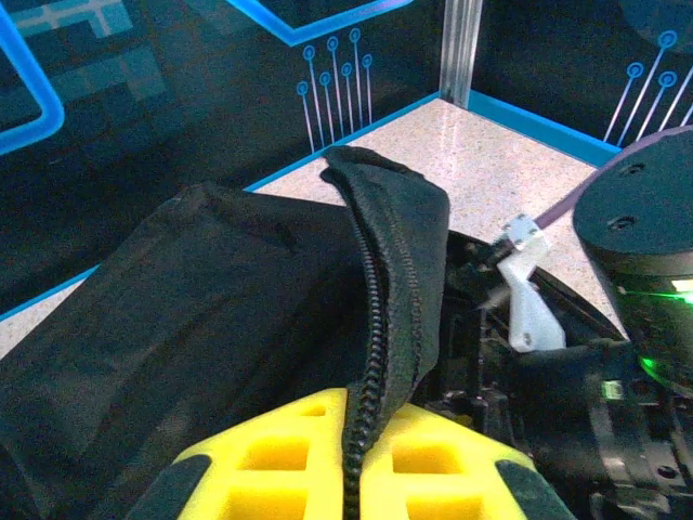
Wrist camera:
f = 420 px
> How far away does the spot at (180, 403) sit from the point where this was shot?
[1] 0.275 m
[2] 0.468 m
1
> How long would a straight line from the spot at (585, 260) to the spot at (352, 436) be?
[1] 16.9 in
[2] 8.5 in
1
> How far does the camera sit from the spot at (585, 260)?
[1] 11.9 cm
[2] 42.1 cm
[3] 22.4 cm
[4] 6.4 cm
2
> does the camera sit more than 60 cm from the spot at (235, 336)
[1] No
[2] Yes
1
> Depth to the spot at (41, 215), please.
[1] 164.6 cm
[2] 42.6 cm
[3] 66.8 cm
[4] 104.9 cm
2
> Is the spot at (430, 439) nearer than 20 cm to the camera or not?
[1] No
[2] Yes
2
